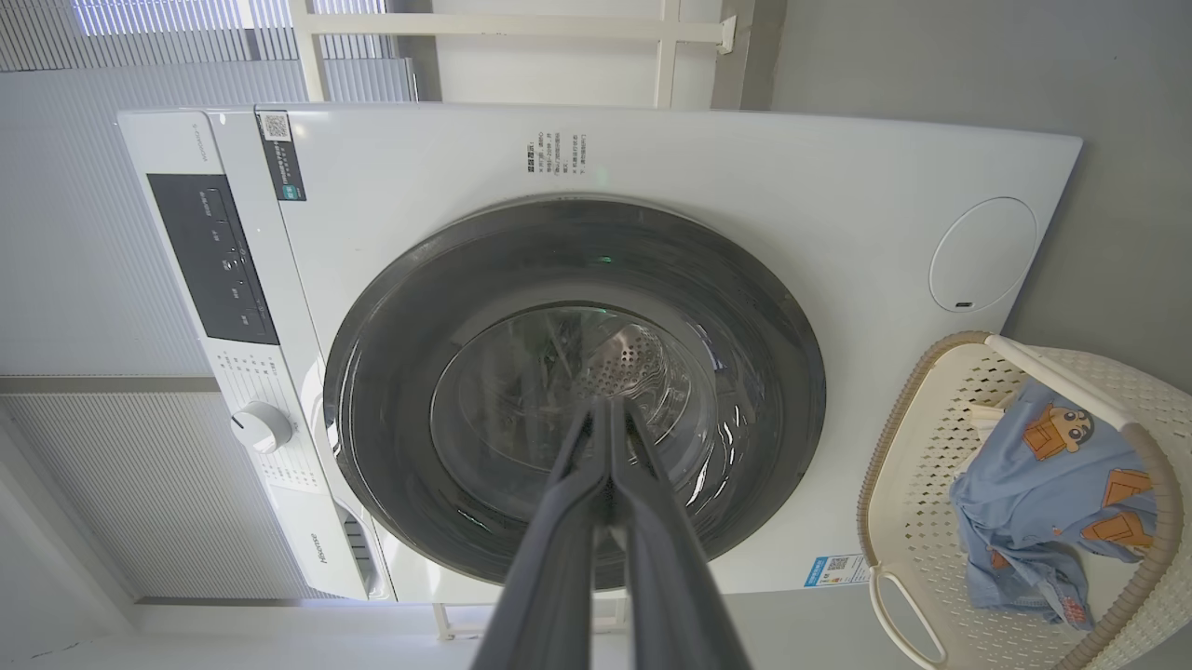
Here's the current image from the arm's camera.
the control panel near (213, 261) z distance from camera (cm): 38.5
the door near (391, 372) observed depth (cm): 39.5
